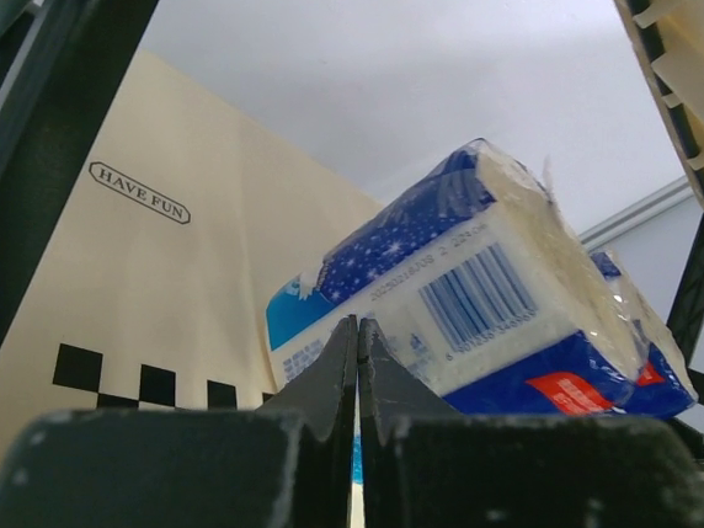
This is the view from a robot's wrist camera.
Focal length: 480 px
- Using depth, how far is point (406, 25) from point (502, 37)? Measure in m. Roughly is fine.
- The distance is about 0.10 m.
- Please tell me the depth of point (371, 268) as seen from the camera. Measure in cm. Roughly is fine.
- Point (371, 268) sits about 17 cm away.
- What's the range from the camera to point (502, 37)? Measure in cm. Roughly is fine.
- Close to 47 cm.
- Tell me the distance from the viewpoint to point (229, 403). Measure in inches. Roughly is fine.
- I'd say 7 in.
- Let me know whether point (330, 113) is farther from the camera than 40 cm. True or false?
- True.
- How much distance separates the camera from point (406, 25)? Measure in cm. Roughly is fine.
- The depth is 44 cm.
